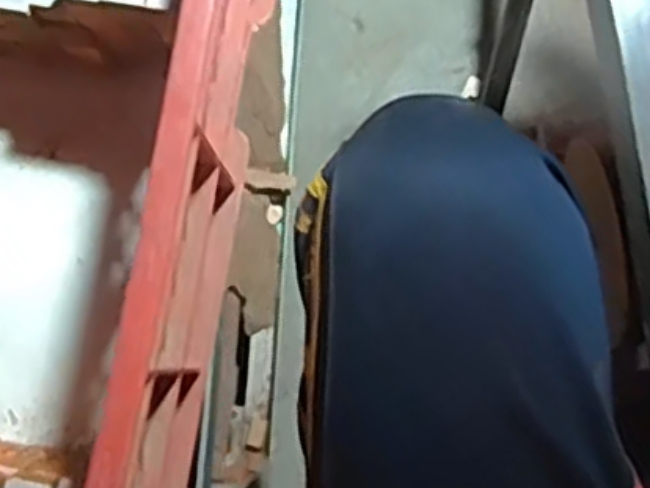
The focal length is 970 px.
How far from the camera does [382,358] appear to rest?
49.0cm

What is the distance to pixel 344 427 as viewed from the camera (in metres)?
0.503

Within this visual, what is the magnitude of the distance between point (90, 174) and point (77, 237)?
0.124 feet

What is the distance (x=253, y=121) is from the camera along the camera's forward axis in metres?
1.217

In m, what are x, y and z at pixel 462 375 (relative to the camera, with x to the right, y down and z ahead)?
(0.067, 0.063, 0.481)

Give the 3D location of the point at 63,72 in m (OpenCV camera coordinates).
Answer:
(-0.156, -0.103, 0.574)

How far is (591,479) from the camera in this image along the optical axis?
1.644 ft

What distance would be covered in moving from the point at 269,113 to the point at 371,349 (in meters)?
0.789

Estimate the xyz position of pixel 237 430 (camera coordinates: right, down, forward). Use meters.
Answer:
(-0.106, 0.225, 1.228)

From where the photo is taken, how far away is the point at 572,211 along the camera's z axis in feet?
1.737

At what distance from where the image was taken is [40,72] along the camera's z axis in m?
0.578

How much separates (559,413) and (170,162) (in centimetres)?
22.8

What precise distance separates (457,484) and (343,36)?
3.205 ft

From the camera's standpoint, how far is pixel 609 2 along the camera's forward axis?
59.6cm

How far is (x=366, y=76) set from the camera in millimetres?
1385

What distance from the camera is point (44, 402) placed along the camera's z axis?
568mm

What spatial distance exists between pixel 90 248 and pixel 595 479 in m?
0.304
